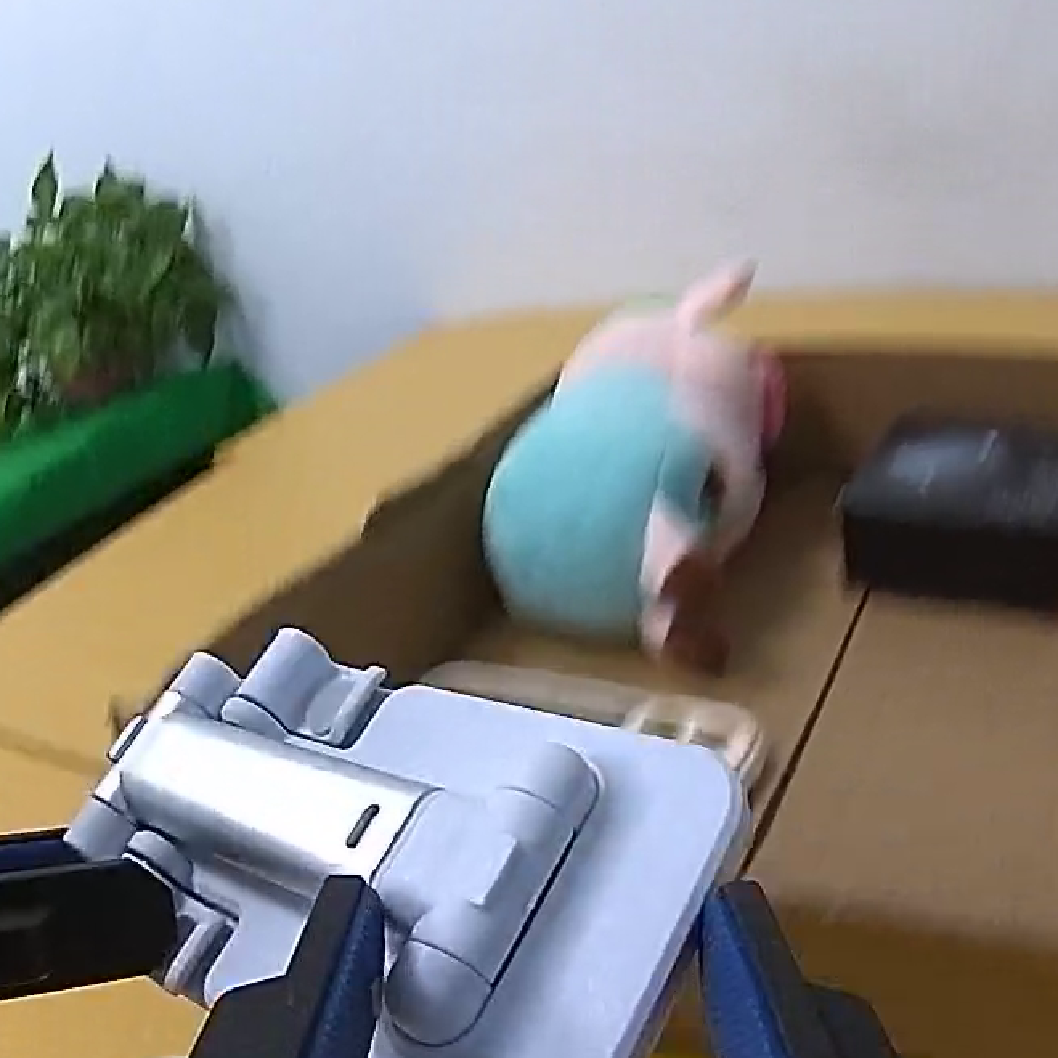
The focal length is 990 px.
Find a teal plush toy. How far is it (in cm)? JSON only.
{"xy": [623, 490], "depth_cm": 37.0}
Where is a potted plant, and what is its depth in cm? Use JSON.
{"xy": [106, 288], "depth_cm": 112.3}
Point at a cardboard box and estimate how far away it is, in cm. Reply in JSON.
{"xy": [1007, 838], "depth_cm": 27.5}
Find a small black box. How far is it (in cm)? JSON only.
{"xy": [970, 512], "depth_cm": 36.2}
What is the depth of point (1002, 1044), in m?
0.19
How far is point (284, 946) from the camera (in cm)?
14.0
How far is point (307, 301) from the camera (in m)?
1.23
